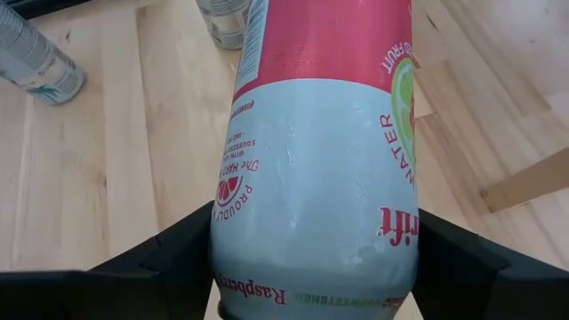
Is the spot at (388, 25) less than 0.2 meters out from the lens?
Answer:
yep
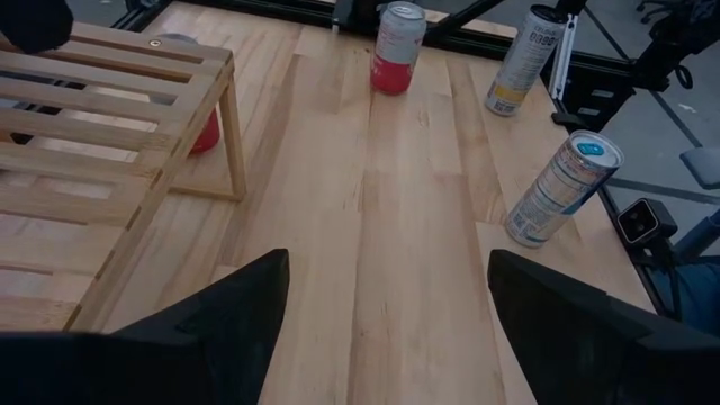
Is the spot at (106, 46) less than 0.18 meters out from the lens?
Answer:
nope
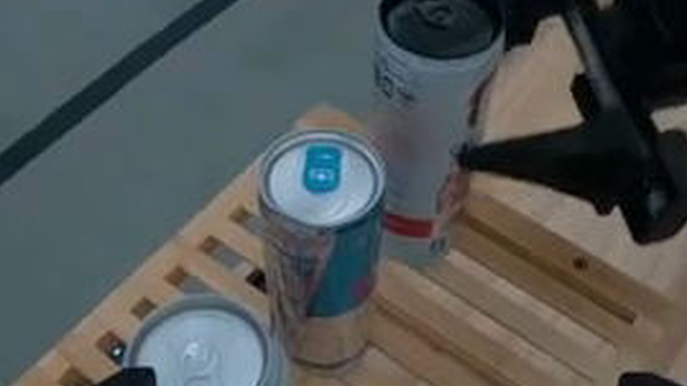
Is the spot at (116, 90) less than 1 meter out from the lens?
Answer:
nope
